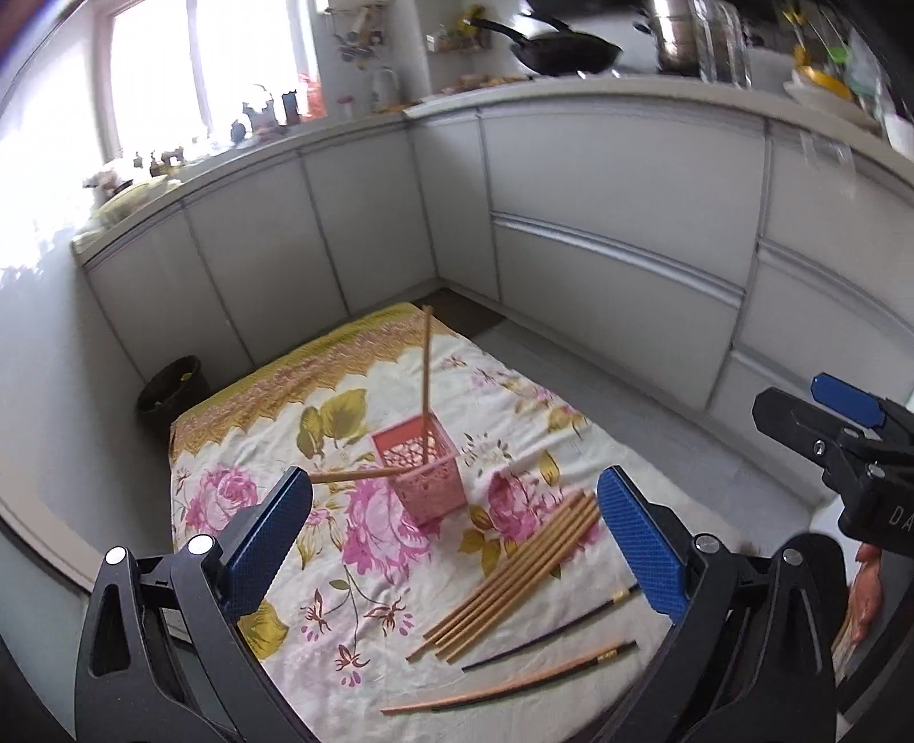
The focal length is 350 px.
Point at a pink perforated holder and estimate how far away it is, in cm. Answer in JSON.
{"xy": [429, 491], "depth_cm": 35.2}
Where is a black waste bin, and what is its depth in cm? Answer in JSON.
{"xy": [172, 383], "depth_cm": 85.5}
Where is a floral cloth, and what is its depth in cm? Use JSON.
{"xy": [360, 586], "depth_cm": 32.7}
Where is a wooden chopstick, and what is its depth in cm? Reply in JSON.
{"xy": [588, 661], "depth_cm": 22.7}
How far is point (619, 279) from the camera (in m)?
0.73
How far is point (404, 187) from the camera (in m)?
1.15
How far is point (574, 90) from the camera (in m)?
0.51
